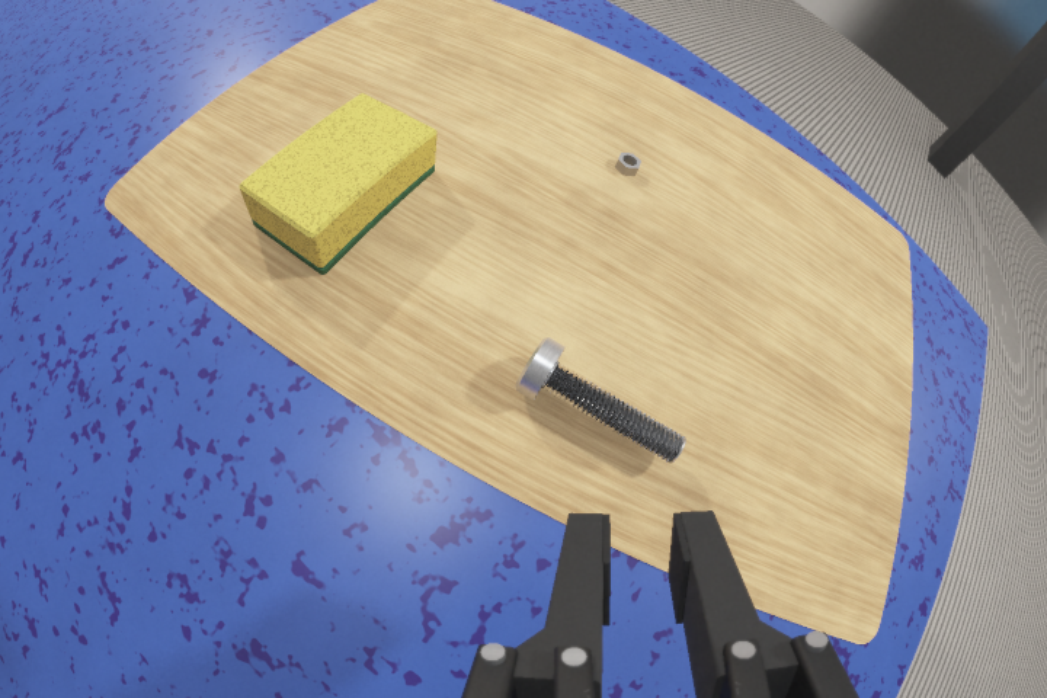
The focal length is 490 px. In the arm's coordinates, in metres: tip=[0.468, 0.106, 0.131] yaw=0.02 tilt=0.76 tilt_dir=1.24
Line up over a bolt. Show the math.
Bolt: pixel (596, 402)
Spot straight below the gripper: (565, 556)
Error right in the image ≈ 0.008 m
Error up in the image ≈ 0.072 m
Image right, in the arm's axes = (cos(yaw), sin(yaw)) = (cos(0.02), sin(0.02)) = (1.000, 0.020)
Image up, in the arm's axes = (-sin(yaw), cos(yaw)) = (-0.020, 1.000)
Move = error right × image right + error up × image up = 0.008 × (1.000, 0.020) + 0.072 × (-0.020, 1.000) = (0.007, 0.072) m
Target = tip + move = (0.468, 0.106) + (0.007, 0.072) = (0.475, 0.178) m
Length of the move = √(0.007² + 0.072²) = 0.072 m
Already lined up (within 0.02 m)? 0.072 ≥ 0.02, so no
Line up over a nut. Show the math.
Nut: pixel (627, 165)
Spot straight below the gripper: (565, 556)
Error right in the image ≈ 0.034 m
Error up in the image ≈ 0.255 m
Image right, in the arm's axes = (cos(yaw), sin(yaw)) = (cos(0.02), sin(0.02)) = (1.000, 0.020)
Image up, in the arm's axes = (-sin(yaw), cos(yaw)) = (-0.020, 1.000)
Move = error right × image right + error up × image up = 0.034 × (1.000, 0.020) + 0.255 × (-0.020, 1.000) = (0.029, 0.256) m
Target = tip + move = (0.468, 0.106) + (0.029, 0.256) = (0.497, 0.362) m
Length of the move = √(0.029² + 0.256²) = 0.258 m
Already lined up (within 0.02 m)? 0.258 ≥ 0.02, so no
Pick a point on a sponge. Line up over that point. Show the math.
Sponge: pixel (339, 179)
Spot straight below the gripper: (565, 556)
Error right in the image ≈ -0.140 m
Error up in the image ≈ 0.171 m
Image right, in the arm's axes = (cos(yaw), sin(yaw)) = (cos(0.02), sin(0.02)) = (1.000, 0.020)
Image up, in the arm's axes = (-sin(yaw), cos(yaw)) = (-0.020, 1.000)
Move = error right × image right + error up × image up = -0.140 × (1.000, 0.020) + 0.171 × (-0.020, 1.000) = (-0.143, 0.168) m
Target = tip + move = (0.468, 0.106) + (-0.143, 0.168) = (0.325, 0.274) m
Length of the move = √((-0.143)² + 0.168²) = 0.221 m
Already lined up (within 0.02 m)? 0.221 ≥ 0.02, so no
